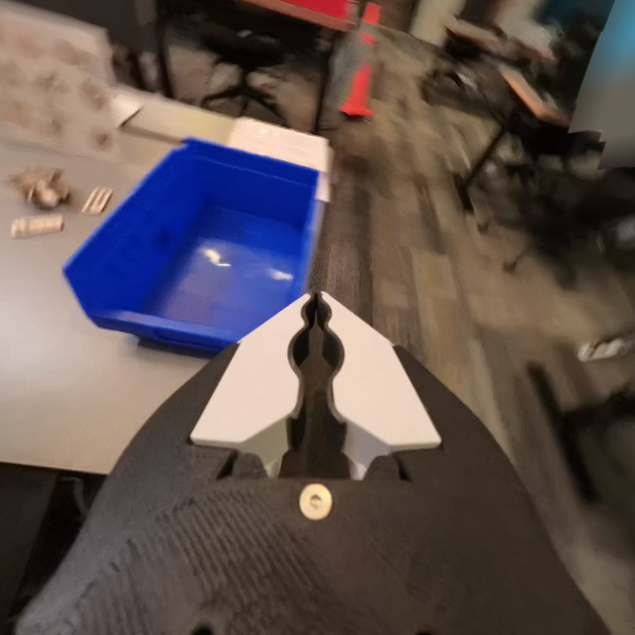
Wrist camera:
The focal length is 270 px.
Query: Depth comparison between the point at (484, 38) and the blue bin at (206, 240): which is farther?
Result: the point at (484, 38)
Query: I'd like the distance from the camera to the point at (397, 85).
Result: 340.2cm
Query: the point at (125, 543) or the point at (9, 47) nearer to camera
Result: the point at (125, 543)
Query: How far are the point at (9, 47) and the blue bin at (206, 240) from each other?
Result: 39.7cm
Query: Which has the larger distance to the camera, the point at (608, 184) or the point at (522, 521)?
Result: the point at (608, 184)
Query: How far into the scene is the point at (445, 453), counting from the camera?
Result: 6.2cm
Query: need distance the point at (397, 85) to the point at (608, 184)
Result: 312.3cm
